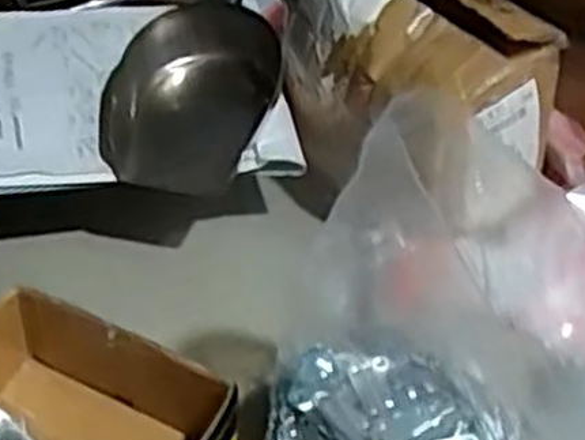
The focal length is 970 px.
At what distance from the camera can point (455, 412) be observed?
588mm

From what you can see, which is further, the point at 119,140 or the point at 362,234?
the point at 119,140

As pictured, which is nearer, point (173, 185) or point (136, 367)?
point (136, 367)

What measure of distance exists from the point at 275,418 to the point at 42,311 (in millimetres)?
166

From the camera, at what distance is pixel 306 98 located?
77.0cm

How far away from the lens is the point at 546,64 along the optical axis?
0.74 meters

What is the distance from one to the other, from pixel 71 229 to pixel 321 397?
294 millimetres

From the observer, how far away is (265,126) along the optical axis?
29.27 inches

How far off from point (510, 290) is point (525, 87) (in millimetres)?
152

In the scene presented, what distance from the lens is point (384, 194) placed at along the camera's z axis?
0.55m

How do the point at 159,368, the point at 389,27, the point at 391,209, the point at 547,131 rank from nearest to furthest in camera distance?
1. the point at 391,209
2. the point at 159,368
3. the point at 389,27
4. the point at 547,131

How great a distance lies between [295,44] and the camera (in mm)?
772

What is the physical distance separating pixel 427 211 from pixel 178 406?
0.678 feet

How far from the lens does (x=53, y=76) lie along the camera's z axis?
2.591 feet

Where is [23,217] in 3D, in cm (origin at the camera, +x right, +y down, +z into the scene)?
(-21.6, -0.2, 76.8)

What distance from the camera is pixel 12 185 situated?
0.71 meters

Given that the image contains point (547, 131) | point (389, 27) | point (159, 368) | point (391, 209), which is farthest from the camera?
point (547, 131)

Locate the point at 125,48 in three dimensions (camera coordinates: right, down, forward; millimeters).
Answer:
(-139, -143, 803)

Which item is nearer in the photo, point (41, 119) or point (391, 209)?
point (391, 209)

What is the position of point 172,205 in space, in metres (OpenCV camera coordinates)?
(-0.098, -0.012, 0.789)

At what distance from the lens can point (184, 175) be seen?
730 mm

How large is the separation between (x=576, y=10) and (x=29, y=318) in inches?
18.31

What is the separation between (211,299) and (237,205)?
9.3cm
